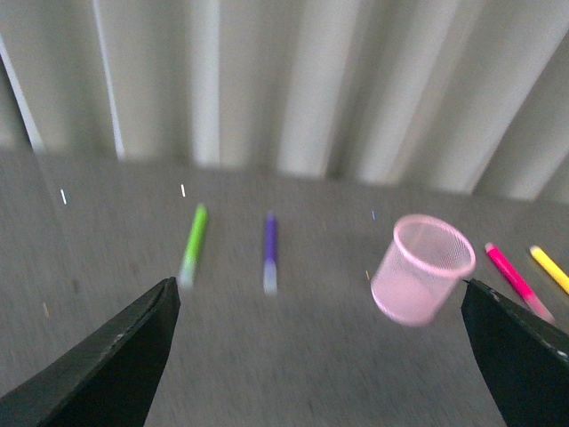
Would turning the camera left reduce the error in centring the cup at <429, 253>?
Answer:
No
Would choosing the cup at <429, 253> be an error if the request was for whichever of the cup at <429, 253> and the purple pen at <269, 277> is further right in the image?
Answer:
No
